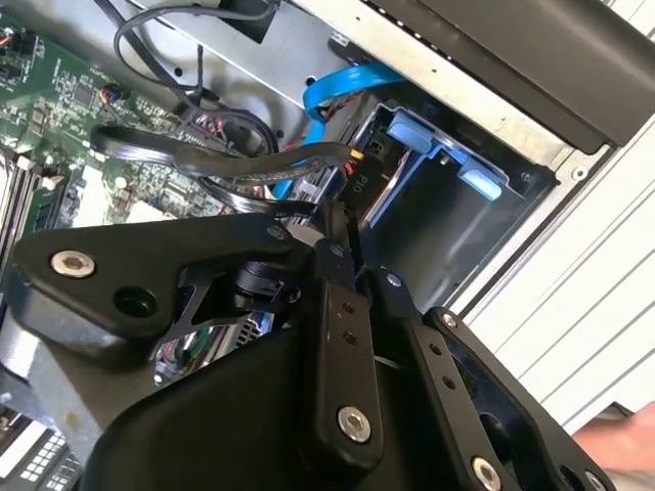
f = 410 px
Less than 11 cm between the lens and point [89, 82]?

no

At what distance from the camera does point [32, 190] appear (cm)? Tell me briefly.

Roughly 29.5 cm from the viewpoint.

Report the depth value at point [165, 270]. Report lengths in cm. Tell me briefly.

Close to 8.1 cm.

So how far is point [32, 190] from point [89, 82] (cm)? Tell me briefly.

I'd say 9.1 cm.

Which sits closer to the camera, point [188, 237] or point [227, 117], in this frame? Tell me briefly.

Point [188, 237] is closer to the camera.

